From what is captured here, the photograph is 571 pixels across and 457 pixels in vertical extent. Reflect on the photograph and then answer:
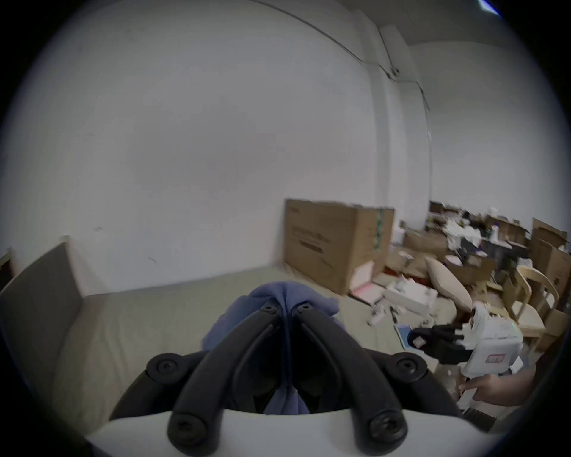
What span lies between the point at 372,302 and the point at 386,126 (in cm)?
227.5

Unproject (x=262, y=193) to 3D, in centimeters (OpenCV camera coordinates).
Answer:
(-15.6, -24.1, 112.5)

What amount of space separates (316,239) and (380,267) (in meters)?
0.545

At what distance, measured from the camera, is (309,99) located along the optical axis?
116.9 centimetres

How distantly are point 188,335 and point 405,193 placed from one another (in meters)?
3.216

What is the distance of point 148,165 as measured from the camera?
0.672 meters

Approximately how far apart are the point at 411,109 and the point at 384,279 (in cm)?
321.7

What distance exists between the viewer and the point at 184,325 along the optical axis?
0.553 meters

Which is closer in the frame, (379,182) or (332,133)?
(332,133)

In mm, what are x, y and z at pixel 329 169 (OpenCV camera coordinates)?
(393, -539, 1429)

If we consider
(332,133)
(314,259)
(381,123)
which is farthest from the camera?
(381,123)

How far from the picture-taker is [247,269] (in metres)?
1.153

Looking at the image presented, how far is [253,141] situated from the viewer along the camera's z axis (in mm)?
1005

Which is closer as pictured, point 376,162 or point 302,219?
point 302,219

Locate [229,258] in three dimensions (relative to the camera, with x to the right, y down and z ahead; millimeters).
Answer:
(-370, 192, 1065)

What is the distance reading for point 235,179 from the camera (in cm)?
99.5

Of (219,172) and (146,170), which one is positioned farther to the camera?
(219,172)

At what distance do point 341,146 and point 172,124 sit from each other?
143.8 centimetres

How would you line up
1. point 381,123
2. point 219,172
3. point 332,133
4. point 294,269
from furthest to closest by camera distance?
point 381,123, point 332,133, point 294,269, point 219,172

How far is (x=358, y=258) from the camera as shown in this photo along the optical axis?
84.8 centimetres

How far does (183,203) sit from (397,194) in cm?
265.3

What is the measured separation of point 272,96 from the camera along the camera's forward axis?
3.270 feet

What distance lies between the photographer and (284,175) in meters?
1.192
